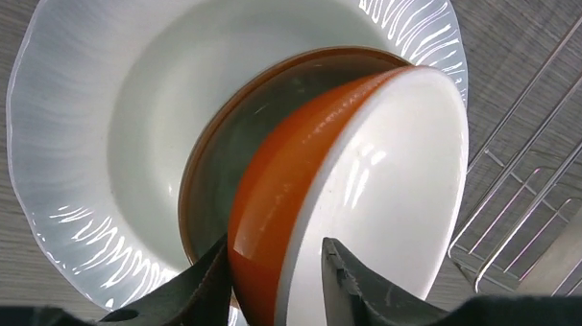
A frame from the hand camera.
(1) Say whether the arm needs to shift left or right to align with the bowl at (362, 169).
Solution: right
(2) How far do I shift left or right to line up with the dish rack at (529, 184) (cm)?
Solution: right: 20.6
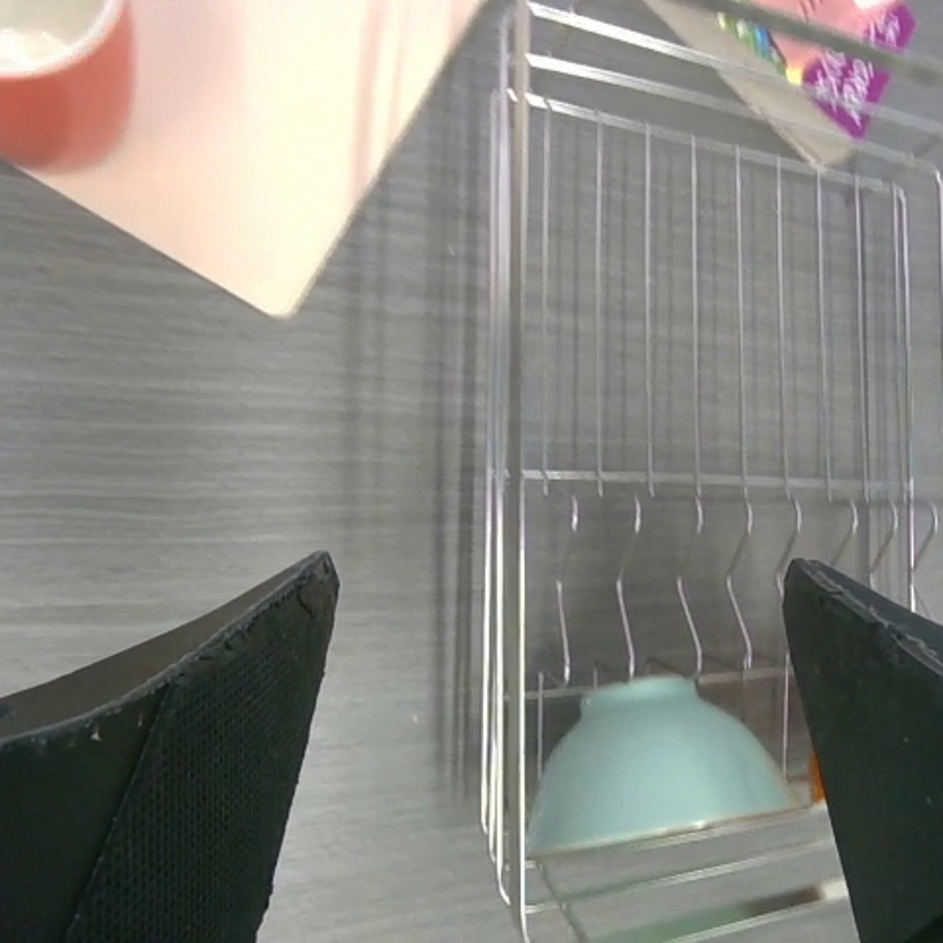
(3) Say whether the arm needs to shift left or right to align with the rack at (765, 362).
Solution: right
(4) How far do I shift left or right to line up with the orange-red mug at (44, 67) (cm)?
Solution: left: 16.3
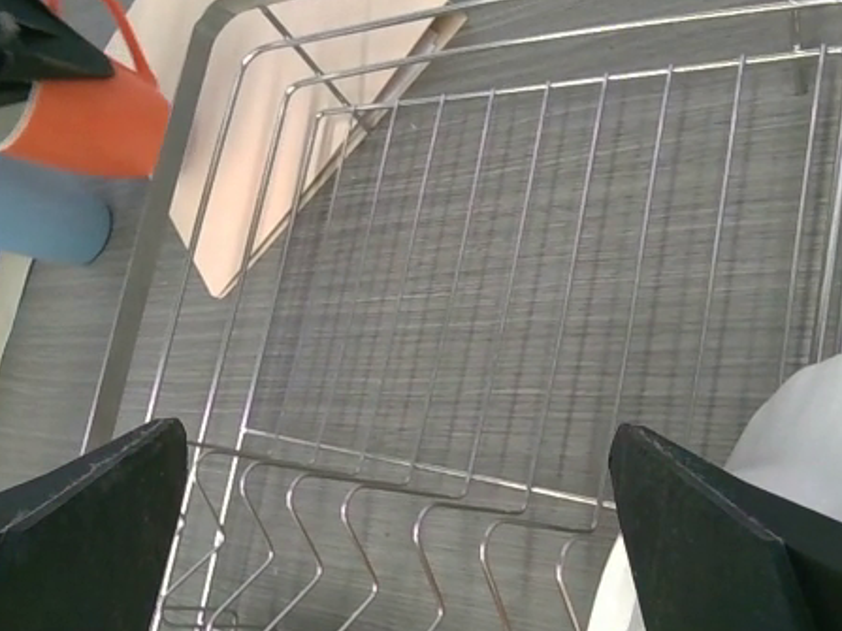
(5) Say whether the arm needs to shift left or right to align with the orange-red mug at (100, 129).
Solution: left
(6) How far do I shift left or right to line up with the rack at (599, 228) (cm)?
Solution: right: 9.3
